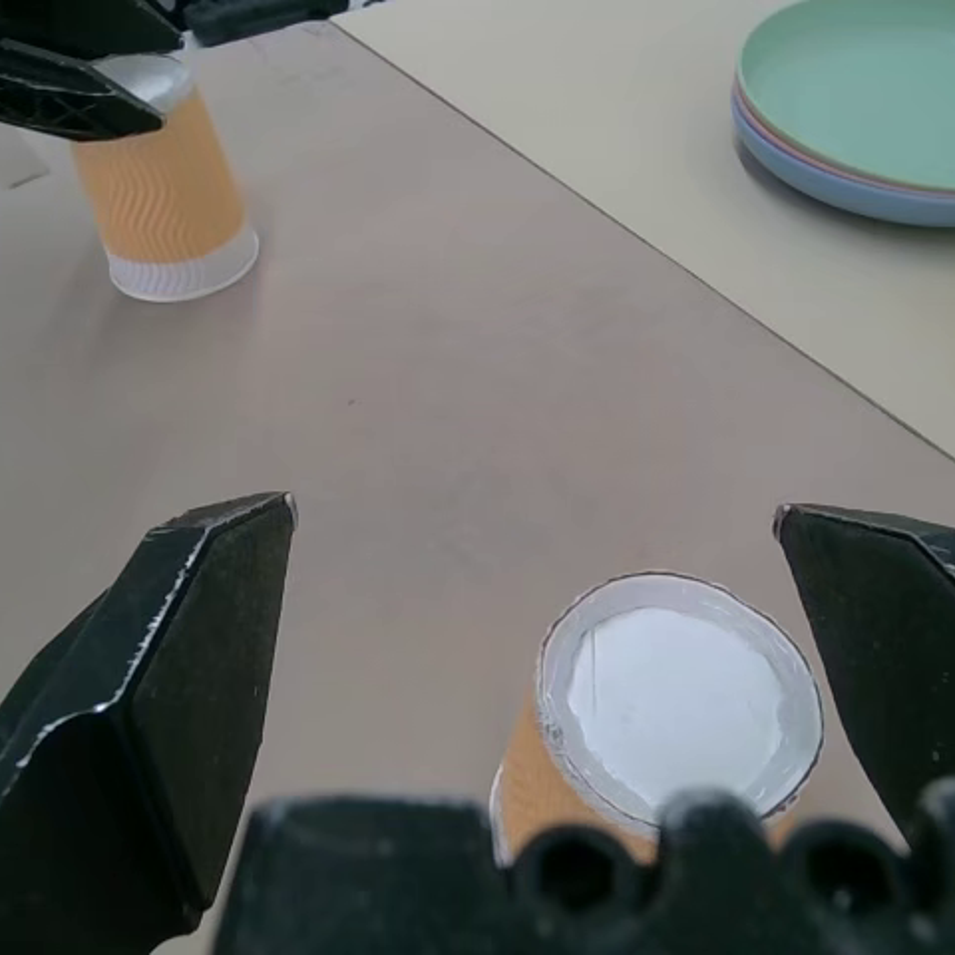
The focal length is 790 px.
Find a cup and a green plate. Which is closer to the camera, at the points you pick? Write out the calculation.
Cup: at (180, 239), depth ≈ 34.0 cm
Green plate: at (932, 94), depth ≈ 44.1 cm
Compare the depths: 34.0 < 44.1
Answer: cup
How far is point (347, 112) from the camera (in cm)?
48.8
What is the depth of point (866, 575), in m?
0.083
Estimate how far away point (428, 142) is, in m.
0.462
